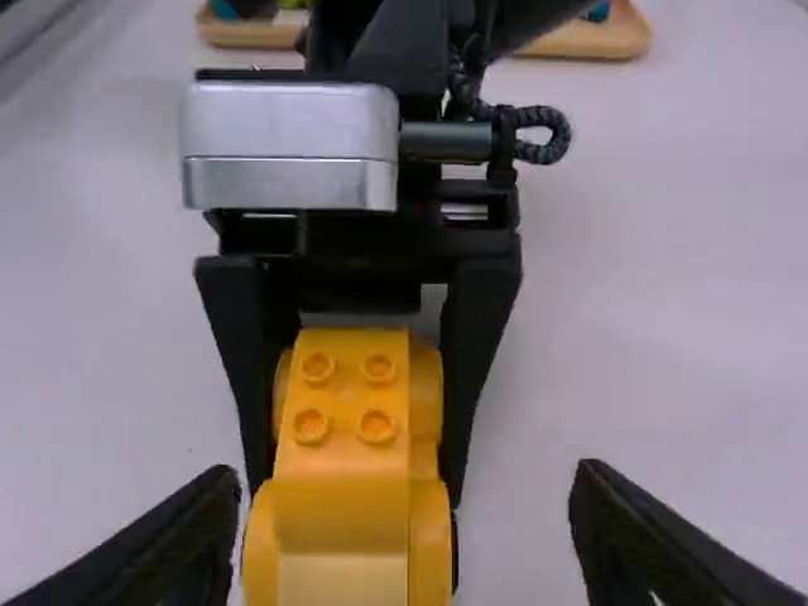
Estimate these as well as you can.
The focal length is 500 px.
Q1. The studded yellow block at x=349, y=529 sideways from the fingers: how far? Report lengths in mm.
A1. Roughly 14 millimetres left.

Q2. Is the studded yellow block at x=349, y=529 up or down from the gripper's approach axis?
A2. It's down in the gripper's frame.

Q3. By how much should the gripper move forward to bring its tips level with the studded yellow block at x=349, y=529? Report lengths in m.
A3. 0.010 metres in the pointing direction.

